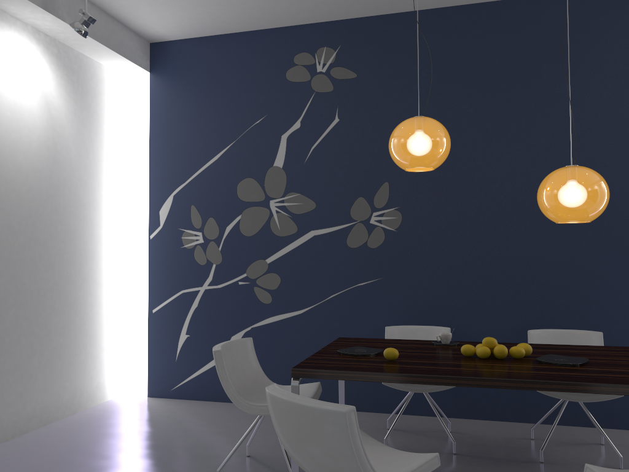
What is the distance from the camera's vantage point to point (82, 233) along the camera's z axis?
4872 mm

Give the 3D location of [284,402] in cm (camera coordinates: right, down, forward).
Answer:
(-12, 65, 212)

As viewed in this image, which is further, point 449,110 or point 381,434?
point 449,110

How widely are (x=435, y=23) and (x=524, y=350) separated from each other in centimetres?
300

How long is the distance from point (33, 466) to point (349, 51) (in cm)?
405

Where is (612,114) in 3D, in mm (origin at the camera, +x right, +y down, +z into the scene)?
(2363, -968, 4325)

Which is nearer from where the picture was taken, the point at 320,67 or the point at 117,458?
the point at 117,458

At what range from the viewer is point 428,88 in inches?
185

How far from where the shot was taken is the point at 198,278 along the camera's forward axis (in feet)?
17.1

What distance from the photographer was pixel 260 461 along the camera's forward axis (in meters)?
3.60

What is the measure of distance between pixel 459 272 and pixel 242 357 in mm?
2023

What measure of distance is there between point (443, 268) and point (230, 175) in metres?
2.14

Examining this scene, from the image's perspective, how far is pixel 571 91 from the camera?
4.41 m

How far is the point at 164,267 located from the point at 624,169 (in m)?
4.11

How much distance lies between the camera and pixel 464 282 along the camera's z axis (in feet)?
15.0

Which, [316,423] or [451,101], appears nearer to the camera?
[316,423]

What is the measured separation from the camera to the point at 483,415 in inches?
177

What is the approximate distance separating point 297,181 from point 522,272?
209 centimetres

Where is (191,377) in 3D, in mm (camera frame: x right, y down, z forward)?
(-1173, 1342, 5186)

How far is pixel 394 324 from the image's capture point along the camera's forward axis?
15.4 feet

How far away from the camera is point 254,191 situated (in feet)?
16.7

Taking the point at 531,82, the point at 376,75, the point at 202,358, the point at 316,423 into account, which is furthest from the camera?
the point at 202,358

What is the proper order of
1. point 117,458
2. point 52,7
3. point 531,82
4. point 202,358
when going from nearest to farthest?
point 117,458 → point 52,7 → point 531,82 → point 202,358
